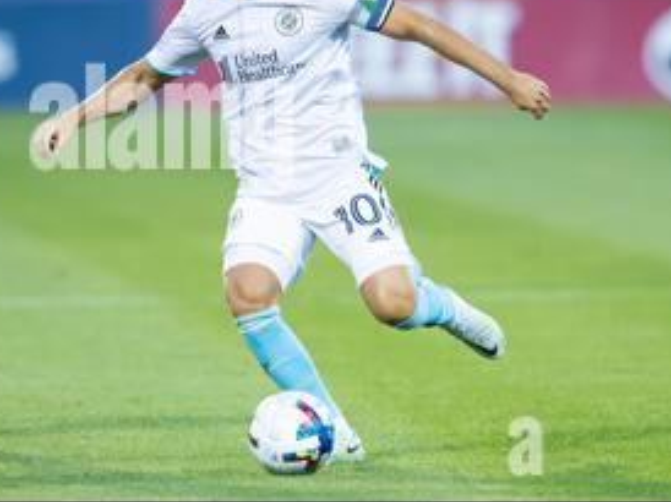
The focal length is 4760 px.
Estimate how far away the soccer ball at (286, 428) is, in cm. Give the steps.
Opposite edges: (247, 432), (334, 432)
Real size ≈ 29.7 cm
Size in the image = 334 − 247 = 87 px
Distance = focal length × real size / size in the image = 4760 × 29.7 / 87 = 1625.0 cm
